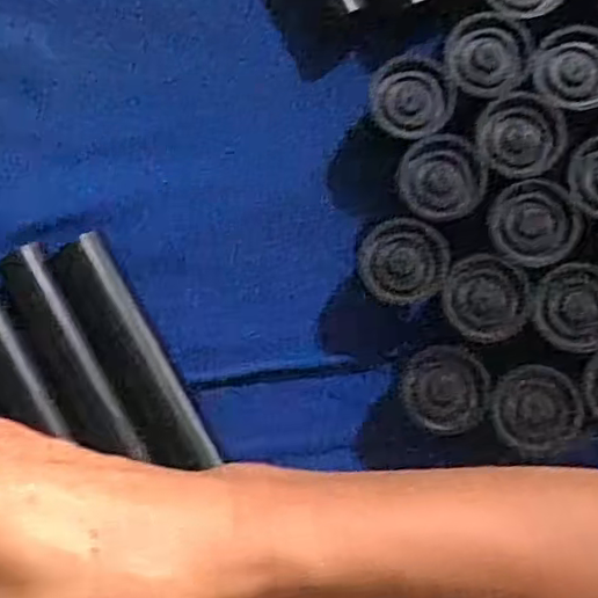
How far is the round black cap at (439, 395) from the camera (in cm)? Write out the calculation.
Opposite edges: (398, 389), (489, 389)
Physical size ≈ 3.7 cm
Size in the image = 489 - 398 = 91 px
Focal length ≈ 730 px
Distance = focal length * physical size / size in the image = 730 * 3.7 / 91 = 29.7 cm
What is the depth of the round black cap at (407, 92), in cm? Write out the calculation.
Opposite edges: (368, 97), (456, 97)
Physical size ≈ 3.7 cm
Size in the image = 456 - 368 = 88 px
Distance = focal length * physical size / size in the image = 730 * 3.7 / 88 = 30.7 cm
